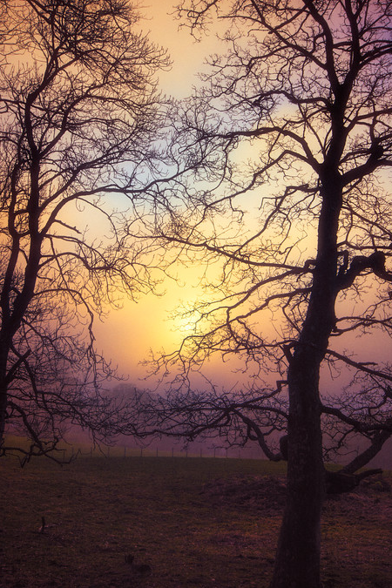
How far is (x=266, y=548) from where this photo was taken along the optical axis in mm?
12376

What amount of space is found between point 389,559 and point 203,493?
9.83 metres

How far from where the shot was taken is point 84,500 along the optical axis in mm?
17771

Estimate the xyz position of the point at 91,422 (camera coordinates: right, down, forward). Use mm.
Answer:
(-1441, 1785, 6766)

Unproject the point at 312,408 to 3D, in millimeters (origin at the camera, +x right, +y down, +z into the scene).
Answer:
(1596, 1570, 6530)

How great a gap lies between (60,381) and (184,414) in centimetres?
209

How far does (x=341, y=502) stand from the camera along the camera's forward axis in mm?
18434

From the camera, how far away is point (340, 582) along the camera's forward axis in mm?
9328

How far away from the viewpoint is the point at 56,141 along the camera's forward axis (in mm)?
10539

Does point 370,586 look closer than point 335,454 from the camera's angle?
No

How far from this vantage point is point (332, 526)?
15.2 metres

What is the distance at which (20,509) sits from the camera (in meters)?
15.2

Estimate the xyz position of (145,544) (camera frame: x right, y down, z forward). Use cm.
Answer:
(-126, 625, 1224)

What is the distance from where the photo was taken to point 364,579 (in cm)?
966

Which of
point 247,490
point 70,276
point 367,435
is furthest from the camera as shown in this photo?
point 247,490

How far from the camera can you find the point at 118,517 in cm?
1536

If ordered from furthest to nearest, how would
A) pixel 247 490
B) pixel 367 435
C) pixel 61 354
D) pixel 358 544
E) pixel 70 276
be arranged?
pixel 247 490
pixel 358 544
pixel 70 276
pixel 61 354
pixel 367 435

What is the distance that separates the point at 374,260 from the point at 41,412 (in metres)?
5.51

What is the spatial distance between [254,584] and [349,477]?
389 cm

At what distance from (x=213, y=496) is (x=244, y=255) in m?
14.9

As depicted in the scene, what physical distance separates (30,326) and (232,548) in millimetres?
7597

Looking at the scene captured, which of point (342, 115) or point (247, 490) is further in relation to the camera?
point (247, 490)

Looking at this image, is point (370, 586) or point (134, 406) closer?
point (134, 406)
